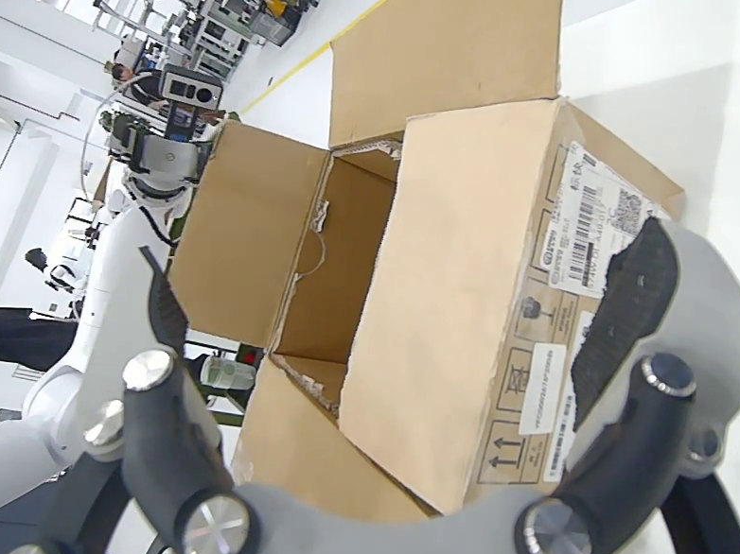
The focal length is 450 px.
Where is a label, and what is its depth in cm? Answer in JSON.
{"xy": [539, 406], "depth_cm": 24.7}
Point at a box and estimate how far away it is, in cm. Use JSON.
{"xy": [393, 263], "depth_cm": 30.8}
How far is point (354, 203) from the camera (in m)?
0.510
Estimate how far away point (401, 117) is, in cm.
37.3
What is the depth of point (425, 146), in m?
0.317
